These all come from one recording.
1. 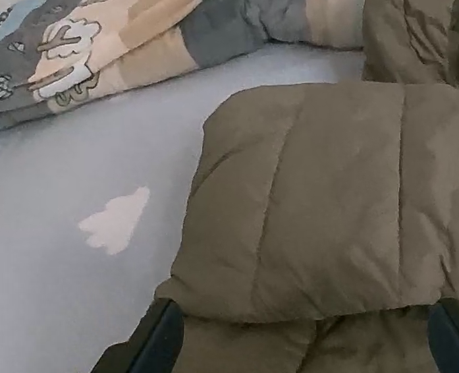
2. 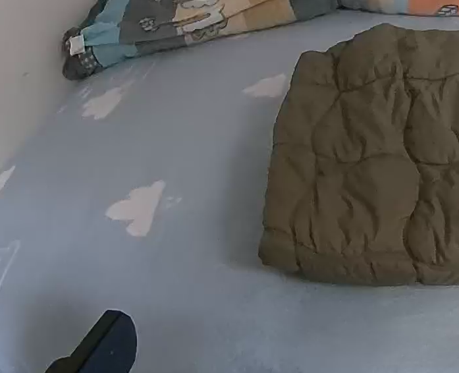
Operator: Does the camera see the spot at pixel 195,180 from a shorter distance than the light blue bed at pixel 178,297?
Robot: no
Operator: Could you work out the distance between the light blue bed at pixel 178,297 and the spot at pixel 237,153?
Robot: Measured point to point, the light blue bed at pixel 178,297 and the spot at pixel 237,153 are 23.4 cm apart.
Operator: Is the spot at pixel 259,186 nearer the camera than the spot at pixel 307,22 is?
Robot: yes
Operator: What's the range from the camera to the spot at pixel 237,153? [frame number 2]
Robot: From the lens, the spot at pixel 237,153 is about 57.4 cm away.
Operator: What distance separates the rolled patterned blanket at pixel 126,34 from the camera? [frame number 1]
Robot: The scene depth at the rolled patterned blanket at pixel 126,34 is 56.7 cm.
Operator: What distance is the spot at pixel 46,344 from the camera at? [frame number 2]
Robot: The camera is separated from the spot at pixel 46,344 by 42.2 cm.
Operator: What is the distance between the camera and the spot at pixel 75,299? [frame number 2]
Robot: The camera is separated from the spot at pixel 75,299 by 46.2 cm.
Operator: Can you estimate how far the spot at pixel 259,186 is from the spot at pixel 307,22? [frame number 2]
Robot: The direct distance between the spot at pixel 307,22 and the spot at pixel 259,186 works out to 55.2 cm.
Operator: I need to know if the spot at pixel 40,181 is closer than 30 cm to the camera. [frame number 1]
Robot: no
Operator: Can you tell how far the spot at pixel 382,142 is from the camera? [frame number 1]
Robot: The scene depth at the spot at pixel 382,142 is 21.7 cm.
